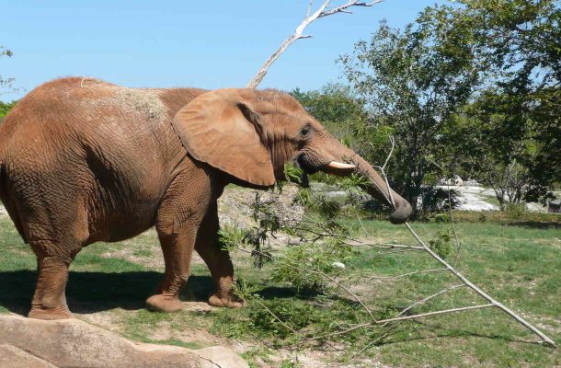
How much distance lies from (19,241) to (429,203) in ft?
41.1

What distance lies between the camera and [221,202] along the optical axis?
17.4 m

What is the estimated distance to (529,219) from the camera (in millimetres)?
23422

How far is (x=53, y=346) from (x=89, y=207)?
3.18 m

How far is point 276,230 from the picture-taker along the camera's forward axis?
10570 mm

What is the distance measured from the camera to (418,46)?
2244 cm

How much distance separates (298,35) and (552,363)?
1255cm

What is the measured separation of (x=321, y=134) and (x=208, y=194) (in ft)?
5.54

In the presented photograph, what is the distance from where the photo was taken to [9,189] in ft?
30.0

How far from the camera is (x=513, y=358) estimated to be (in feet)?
28.8

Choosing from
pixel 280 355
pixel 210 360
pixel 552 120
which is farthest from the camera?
pixel 552 120

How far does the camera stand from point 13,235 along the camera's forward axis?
14.3 m

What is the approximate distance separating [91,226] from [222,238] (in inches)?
59.7

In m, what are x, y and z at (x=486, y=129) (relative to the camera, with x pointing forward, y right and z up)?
(21.69, 5.36, 1.42)

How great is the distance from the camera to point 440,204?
23391 millimetres

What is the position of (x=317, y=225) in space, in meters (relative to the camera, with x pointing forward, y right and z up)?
(10.27, 0.46, -0.52)

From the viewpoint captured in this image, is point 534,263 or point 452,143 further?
point 452,143

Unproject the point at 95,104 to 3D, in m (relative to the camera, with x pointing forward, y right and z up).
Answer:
(9.50, -2.11, 0.91)

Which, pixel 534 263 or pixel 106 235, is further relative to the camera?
pixel 534 263

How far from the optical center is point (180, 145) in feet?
32.6

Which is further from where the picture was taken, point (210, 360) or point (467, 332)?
point (467, 332)

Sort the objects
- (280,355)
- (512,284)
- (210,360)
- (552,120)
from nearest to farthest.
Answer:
(210,360)
(280,355)
(512,284)
(552,120)

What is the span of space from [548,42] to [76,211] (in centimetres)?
1552
